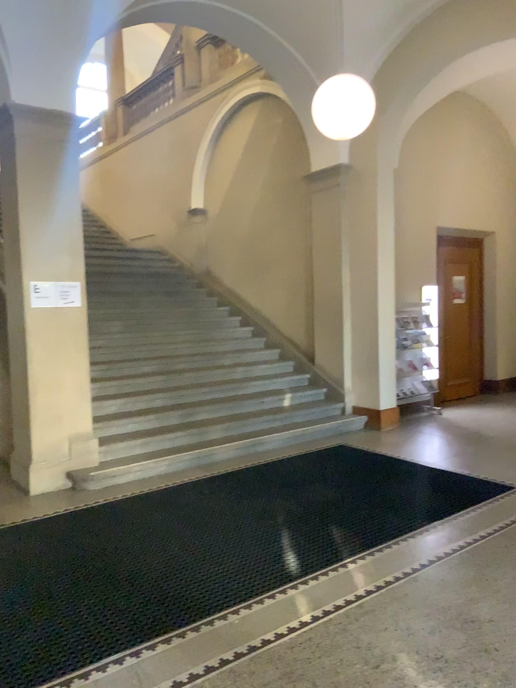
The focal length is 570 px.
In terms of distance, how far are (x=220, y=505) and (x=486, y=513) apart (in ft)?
6.46

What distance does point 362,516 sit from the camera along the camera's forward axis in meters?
4.14

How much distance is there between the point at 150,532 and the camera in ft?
13.0

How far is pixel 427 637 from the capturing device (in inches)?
105

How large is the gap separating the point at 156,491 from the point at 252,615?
216 centimetres

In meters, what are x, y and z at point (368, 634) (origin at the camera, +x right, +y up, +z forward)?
(0.53, -1.40, 2.70)

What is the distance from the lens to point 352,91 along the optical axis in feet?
14.9

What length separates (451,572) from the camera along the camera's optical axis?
3.27m

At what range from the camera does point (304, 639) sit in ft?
8.79

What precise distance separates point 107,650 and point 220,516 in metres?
1.69

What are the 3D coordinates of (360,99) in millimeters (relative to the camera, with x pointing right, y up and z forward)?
(824, 1892, 4566)

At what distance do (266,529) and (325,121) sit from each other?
10.4 ft

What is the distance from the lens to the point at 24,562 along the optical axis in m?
3.54

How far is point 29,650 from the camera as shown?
8.54 ft

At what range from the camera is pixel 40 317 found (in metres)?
4.97

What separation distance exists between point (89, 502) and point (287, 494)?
1609 millimetres

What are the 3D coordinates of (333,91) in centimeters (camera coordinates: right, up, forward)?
(61, 195, 455)
